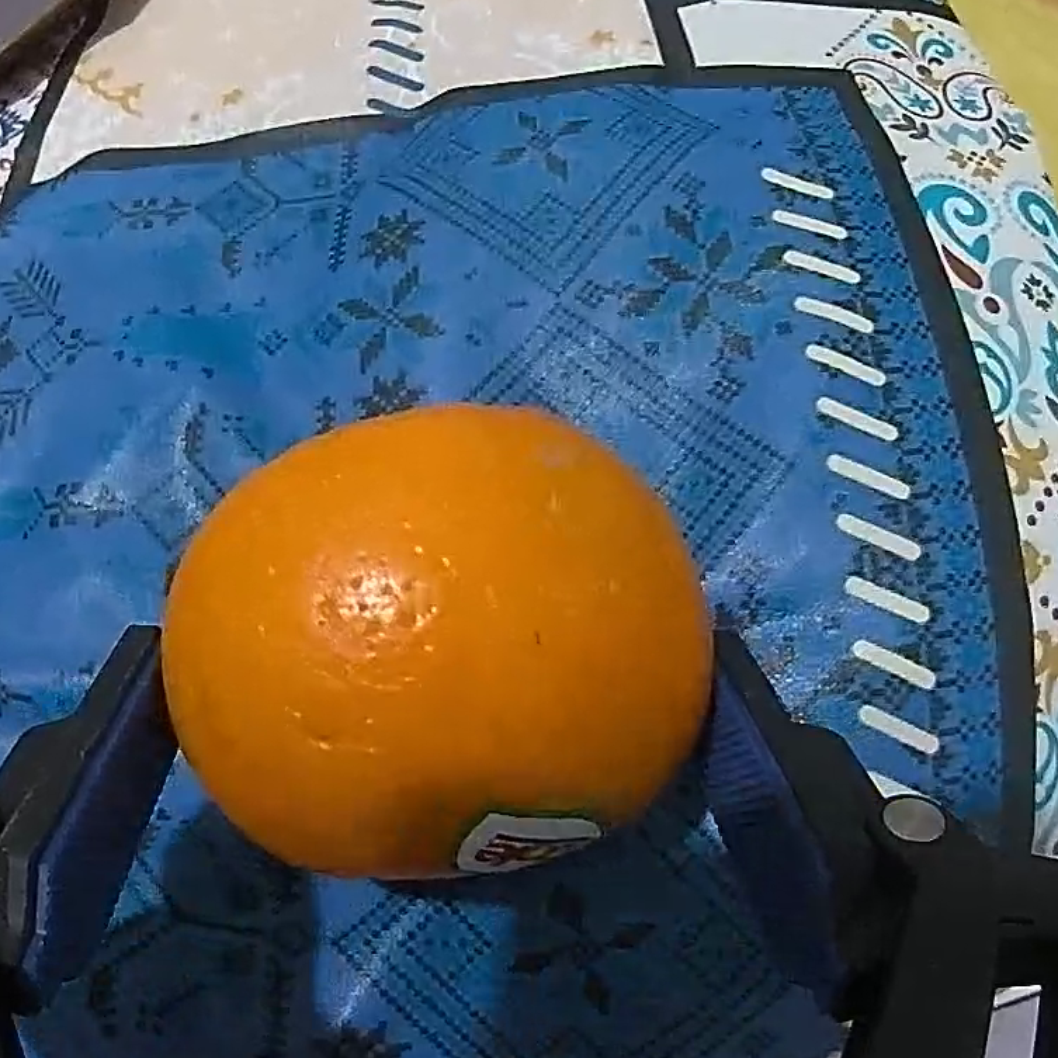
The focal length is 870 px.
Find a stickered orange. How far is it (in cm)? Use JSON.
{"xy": [441, 634], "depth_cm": 8.3}
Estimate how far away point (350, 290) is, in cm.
16.5
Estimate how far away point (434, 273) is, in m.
0.16
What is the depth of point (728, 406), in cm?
13.6
